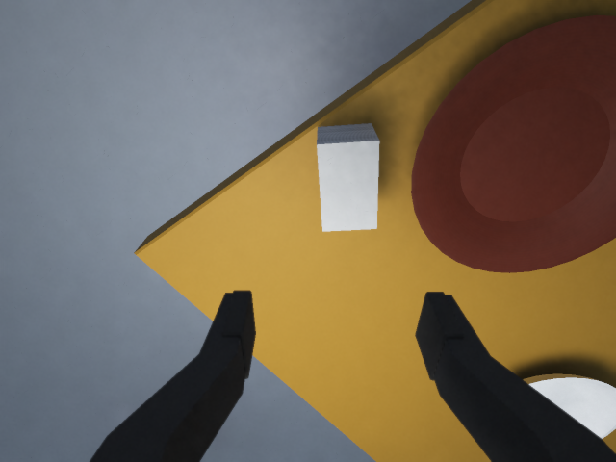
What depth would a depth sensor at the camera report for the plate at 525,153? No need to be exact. The plate at 525,153 lies at roughly 22 centimeters from the camera.
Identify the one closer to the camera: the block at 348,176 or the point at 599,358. For the block at 348,176 versus the point at 599,358, closer to the camera is the block at 348,176.
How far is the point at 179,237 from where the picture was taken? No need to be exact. The range from the camera to the point at 179,237 is 26 centimeters.
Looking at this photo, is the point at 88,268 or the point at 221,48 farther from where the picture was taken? Checking the point at 88,268 against the point at 221,48, the farther from the camera turns out to be the point at 88,268.
